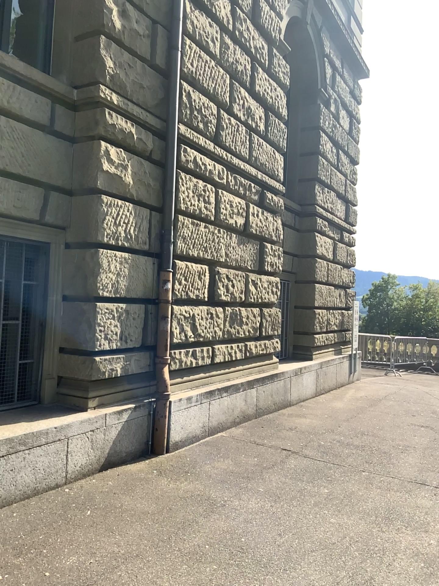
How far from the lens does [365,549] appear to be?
332cm

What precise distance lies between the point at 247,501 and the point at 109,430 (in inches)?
55.4

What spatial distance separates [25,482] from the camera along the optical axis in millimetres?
3775

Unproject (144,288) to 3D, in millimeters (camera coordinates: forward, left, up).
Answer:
(4996, 761, -19)

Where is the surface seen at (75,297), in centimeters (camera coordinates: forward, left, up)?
(464, 136, -10)

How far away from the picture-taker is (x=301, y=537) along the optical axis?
3492mm

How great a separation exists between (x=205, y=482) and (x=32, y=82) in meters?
3.86

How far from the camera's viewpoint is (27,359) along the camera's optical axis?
14.8 ft

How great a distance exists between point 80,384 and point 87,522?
1.41 meters

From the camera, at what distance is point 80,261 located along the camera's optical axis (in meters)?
4.68

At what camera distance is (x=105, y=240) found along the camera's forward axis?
4.73 meters

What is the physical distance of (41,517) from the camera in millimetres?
3443

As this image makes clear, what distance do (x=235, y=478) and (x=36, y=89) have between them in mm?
3949

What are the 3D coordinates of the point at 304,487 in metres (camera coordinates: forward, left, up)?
(4.42, -0.77, -1.81)

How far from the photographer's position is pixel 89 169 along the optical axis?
4738 mm

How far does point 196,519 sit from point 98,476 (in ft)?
3.80

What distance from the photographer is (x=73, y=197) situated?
184 inches
